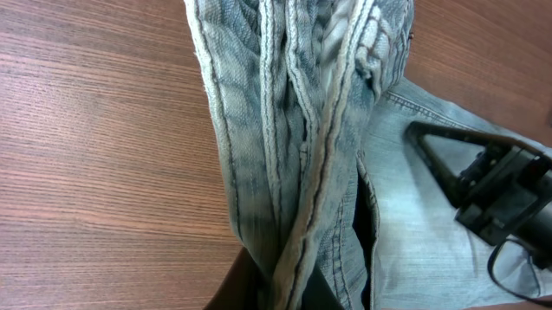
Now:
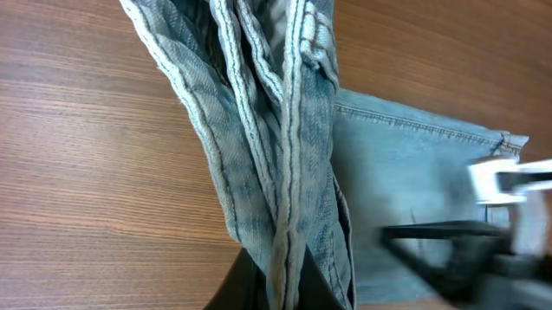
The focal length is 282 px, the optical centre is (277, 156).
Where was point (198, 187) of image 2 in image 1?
[188, 172]
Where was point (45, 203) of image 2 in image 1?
out of view
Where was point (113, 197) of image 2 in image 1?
[84, 183]
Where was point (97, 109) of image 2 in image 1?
[61, 69]
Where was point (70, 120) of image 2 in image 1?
[23, 82]
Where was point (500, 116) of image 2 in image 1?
[518, 104]
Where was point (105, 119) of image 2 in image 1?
[72, 83]
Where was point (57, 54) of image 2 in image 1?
out of view
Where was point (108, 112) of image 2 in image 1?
[77, 74]
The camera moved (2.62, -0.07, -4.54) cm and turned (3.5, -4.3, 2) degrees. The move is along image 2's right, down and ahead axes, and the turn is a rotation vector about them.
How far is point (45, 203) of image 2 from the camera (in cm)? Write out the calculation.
Same point in image 1: out of view, so can't triangulate
Estimated depth ≈ 24.6 cm
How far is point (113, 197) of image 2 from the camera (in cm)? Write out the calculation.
Same point in image 1: (84, 183)
Lens distortion: small
With the camera's turn undone = (84, 183) rotated by (-3.5, 4.3, -2) degrees = (113, 205)
Parallax in y = 205 − 197 = 8 px, too small to triangulate
Estimated depth ≈ 26.0 cm
